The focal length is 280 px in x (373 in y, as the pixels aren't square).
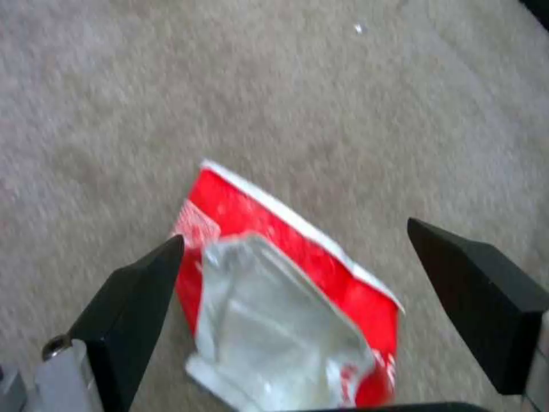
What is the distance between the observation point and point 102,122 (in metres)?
0.190

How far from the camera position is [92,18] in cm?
21.8

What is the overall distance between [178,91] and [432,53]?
0.341m

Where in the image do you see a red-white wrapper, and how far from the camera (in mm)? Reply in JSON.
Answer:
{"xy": [286, 286], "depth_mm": 144}

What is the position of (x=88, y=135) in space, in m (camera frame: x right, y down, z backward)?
(-0.121, -0.033, -0.183)

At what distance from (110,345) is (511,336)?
10.4 cm

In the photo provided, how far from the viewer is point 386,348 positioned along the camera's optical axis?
17.6 centimetres

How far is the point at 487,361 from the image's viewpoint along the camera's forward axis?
0.083m

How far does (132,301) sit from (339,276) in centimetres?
13.2

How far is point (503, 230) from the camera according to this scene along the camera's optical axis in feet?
0.956

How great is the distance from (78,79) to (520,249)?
414 mm

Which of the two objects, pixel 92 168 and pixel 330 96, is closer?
pixel 92 168

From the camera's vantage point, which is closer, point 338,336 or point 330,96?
point 338,336

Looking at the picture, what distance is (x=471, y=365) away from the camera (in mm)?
217

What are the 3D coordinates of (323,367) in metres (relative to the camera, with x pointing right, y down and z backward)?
(0.027, 0.066, -0.151)

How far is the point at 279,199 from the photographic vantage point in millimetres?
214

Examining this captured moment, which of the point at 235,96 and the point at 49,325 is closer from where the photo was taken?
the point at 49,325

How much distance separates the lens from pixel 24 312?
140mm
